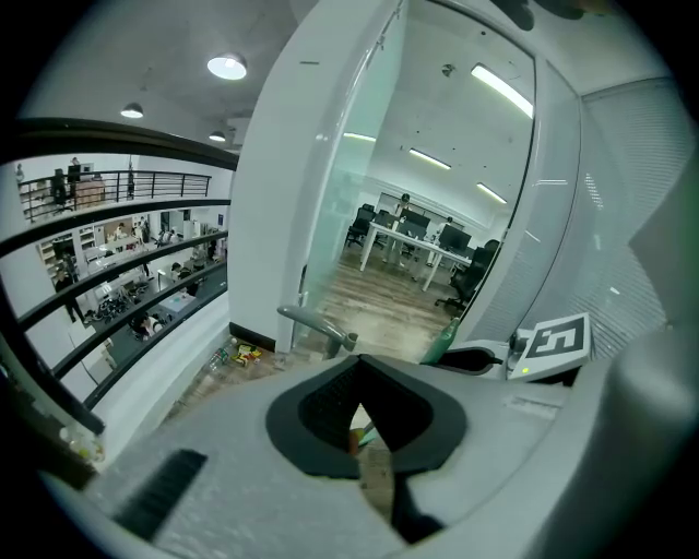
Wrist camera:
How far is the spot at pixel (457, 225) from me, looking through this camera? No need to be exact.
4.5 m

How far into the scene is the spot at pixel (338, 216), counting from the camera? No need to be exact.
1.0 m

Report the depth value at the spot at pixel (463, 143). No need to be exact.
3.3 m

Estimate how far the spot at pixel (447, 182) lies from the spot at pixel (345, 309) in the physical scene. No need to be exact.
4.8 m

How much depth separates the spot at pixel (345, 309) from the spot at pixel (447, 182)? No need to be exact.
2.5 m

